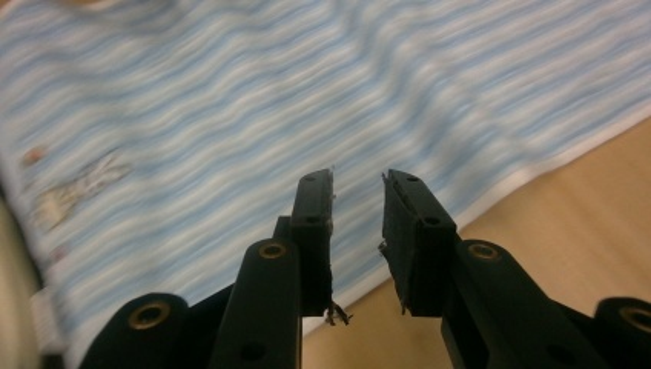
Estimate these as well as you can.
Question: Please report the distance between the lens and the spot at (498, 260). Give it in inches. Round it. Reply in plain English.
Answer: About 3 inches from the camera.

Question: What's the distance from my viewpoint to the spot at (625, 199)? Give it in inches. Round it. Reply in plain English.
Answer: The spot at (625, 199) sits about 7 inches away.

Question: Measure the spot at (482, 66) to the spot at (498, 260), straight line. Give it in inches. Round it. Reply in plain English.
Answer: 7 inches or so.

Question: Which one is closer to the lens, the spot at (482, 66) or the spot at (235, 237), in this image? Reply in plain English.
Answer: The spot at (235, 237) is closest.

